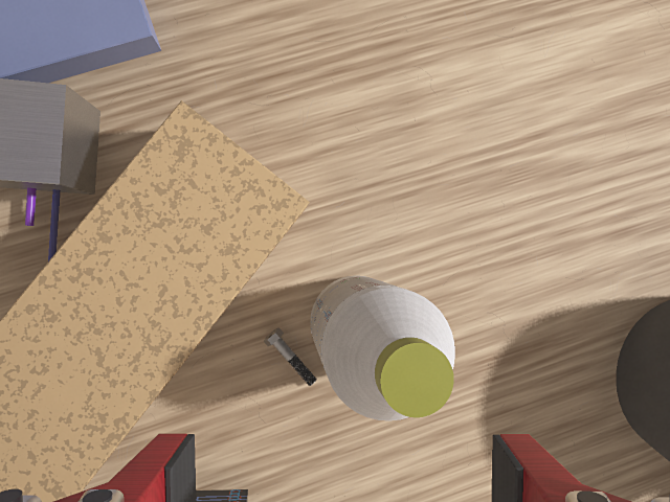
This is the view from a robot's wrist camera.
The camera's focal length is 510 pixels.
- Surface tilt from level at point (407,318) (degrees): 58
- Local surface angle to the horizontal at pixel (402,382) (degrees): 0
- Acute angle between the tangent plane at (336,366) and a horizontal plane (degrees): 58
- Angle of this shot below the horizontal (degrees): 84
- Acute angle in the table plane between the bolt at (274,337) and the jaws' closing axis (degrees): 50
